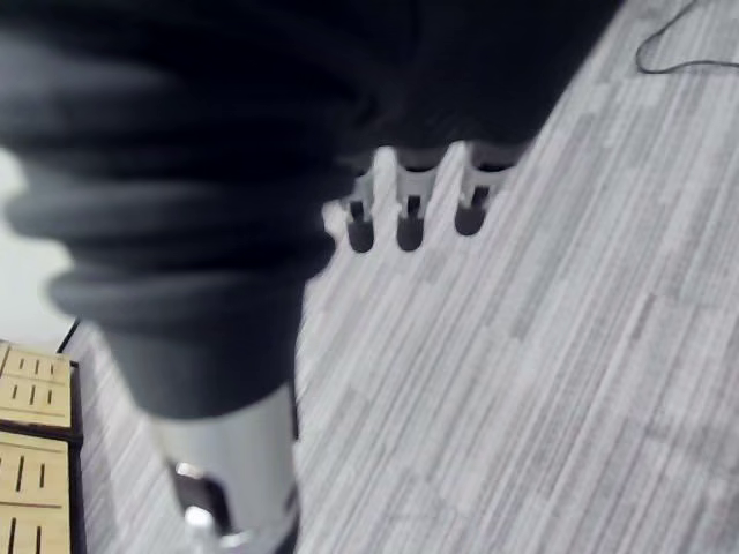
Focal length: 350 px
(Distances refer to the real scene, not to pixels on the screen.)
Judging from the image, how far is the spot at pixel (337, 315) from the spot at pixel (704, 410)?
28.4 inches.
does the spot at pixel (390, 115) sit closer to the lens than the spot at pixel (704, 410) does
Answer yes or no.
Yes.
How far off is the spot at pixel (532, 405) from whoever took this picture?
22.1 inches.
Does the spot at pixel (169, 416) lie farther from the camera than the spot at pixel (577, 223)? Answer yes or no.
No.
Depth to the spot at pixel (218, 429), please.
2.3 inches.
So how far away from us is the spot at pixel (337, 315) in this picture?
37.3 inches.
